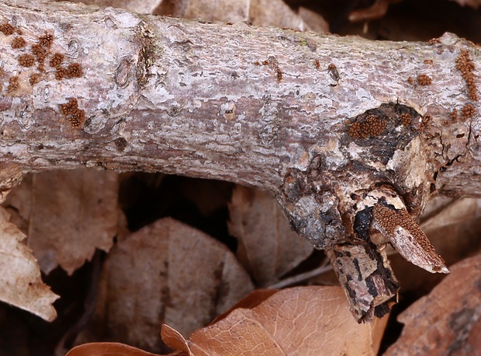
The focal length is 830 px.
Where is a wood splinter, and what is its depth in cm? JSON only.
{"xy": [407, 238], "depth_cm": 14.9}
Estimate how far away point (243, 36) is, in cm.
16.1
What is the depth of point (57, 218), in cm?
19.7
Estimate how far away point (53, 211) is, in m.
0.197
